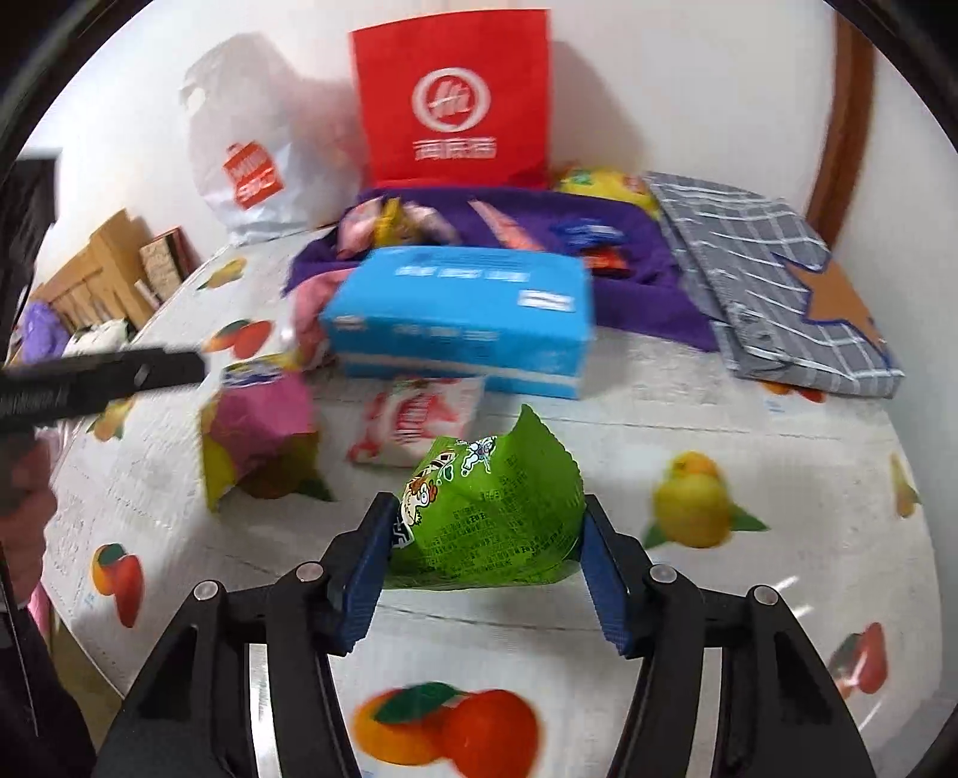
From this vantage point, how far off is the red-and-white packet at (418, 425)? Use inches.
7.7 inches

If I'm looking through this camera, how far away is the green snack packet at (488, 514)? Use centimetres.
8.8 centimetres

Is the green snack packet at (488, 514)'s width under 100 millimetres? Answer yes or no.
yes

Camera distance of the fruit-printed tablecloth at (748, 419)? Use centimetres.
21.0 centimetres

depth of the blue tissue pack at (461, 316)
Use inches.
7.5 inches

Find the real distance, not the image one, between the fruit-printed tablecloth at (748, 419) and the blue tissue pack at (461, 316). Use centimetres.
20.4 centimetres

